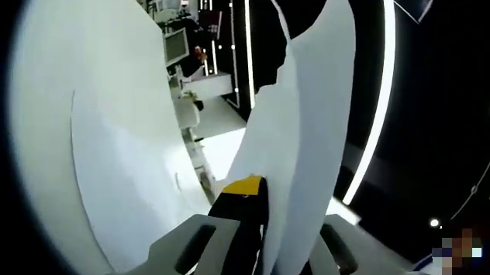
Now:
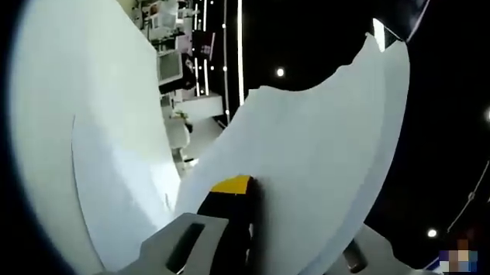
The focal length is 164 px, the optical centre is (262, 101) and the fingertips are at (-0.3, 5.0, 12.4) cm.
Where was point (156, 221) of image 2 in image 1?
[167, 206]
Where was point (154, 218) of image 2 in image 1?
[165, 203]
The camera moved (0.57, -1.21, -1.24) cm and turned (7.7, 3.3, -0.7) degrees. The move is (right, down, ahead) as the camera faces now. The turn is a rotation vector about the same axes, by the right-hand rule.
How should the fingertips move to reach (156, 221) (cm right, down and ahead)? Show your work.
Match in image 1: (167, 206)
Lens distortion: too large to triangulate
Depth by eye ≈ 17.1 cm
Right of the camera ≈ -17.8 cm
Down from the camera ≈ 20.1 cm
From the fingertips = (right, down, depth) - fingertips = (-17.8, 20.1, 17.1) - (-0.3, 5.0, 12.4) = (-17.5, 15.1, 4.7) cm
Between the fingers? no
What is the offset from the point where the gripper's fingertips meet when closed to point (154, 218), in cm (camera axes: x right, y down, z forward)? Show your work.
Match in image 1: (165, 203)
Lens distortion: too large to triangulate
Depth by eye ≈ 17.3 cm
Right of the camera ≈ -18.0 cm
Down from the camera ≈ 19.4 cm
From the fingertips = (right, down, depth) - fingertips = (-18.0, 19.4, 17.3) - (-0.3, 5.0, 12.4) = (-17.7, 14.4, 4.9) cm
Between the fingers? no
